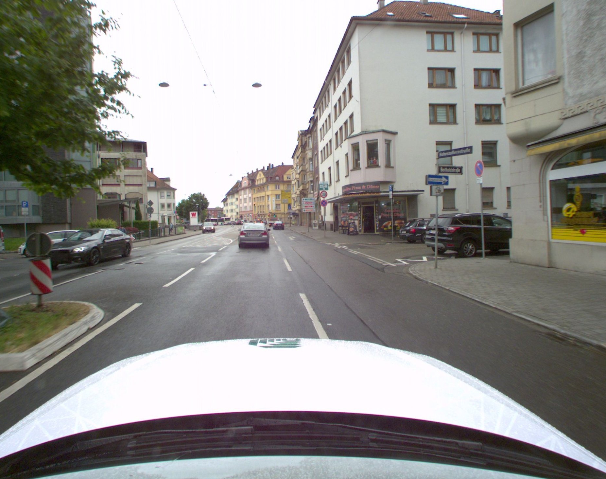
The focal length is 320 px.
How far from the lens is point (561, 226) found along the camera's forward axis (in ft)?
28.7

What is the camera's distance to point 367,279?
826 centimetres

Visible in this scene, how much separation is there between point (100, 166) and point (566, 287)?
8833mm

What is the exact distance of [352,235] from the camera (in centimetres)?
2525

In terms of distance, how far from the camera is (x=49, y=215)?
23.2 meters

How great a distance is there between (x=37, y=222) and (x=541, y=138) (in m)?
30.6

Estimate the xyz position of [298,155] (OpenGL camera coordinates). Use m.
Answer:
(-1.40, 17.94, -67.77)

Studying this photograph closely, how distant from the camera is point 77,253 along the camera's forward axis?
1136cm

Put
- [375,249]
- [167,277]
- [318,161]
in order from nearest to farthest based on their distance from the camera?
1. [167,277]
2. [375,249]
3. [318,161]

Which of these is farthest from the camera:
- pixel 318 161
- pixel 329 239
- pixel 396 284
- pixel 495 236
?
pixel 318 161

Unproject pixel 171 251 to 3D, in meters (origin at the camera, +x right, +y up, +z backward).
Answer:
(-7.03, -0.61, -16.19)

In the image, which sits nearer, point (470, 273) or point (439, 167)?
point (470, 273)

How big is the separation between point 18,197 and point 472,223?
2936 centimetres

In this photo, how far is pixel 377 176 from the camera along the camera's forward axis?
2341 centimetres

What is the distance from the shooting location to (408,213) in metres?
24.6

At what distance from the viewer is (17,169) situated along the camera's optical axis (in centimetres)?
434

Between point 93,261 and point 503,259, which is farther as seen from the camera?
point 93,261

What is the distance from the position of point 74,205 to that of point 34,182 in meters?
27.8

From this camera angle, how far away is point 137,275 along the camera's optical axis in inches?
344

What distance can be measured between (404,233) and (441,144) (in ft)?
30.2

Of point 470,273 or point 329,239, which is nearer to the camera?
point 470,273

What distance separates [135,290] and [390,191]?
19.0 m

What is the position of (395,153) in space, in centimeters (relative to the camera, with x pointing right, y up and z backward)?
(670, 635, -2403)
